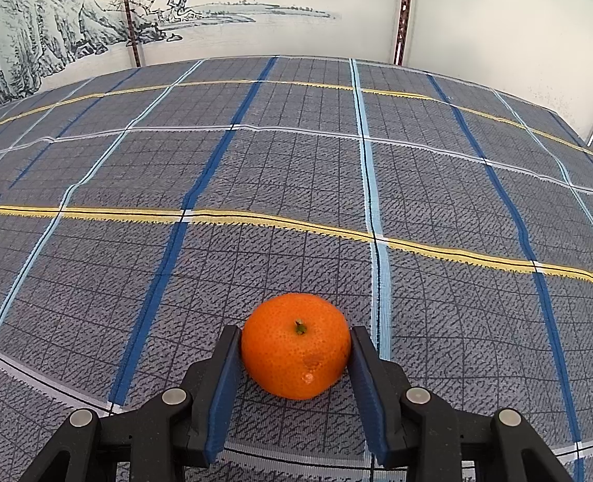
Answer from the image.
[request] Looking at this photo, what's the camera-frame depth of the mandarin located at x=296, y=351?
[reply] 9.5 centimetres
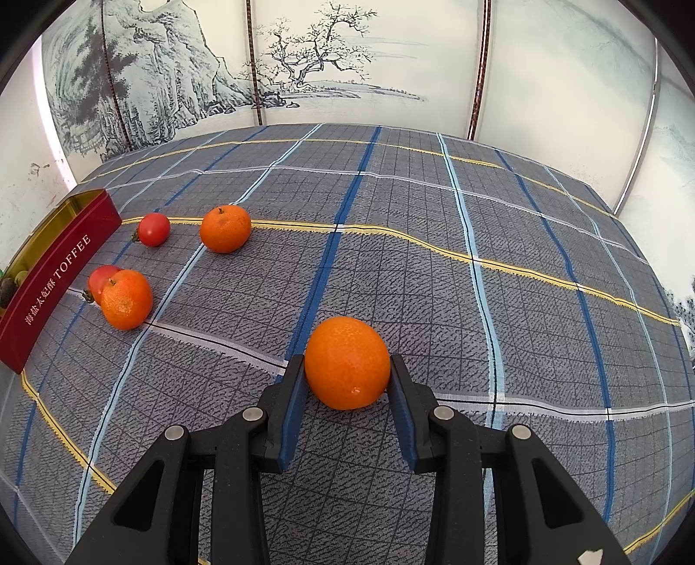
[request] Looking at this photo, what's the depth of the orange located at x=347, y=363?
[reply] 9.7 centimetres
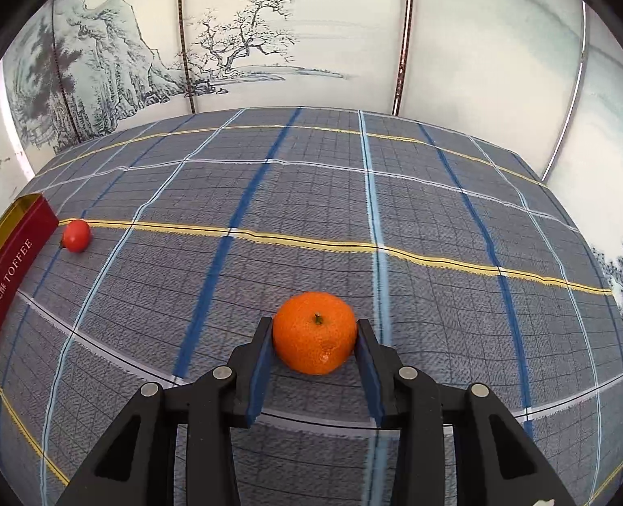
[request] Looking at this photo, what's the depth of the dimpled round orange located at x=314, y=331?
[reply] 9.6 centimetres
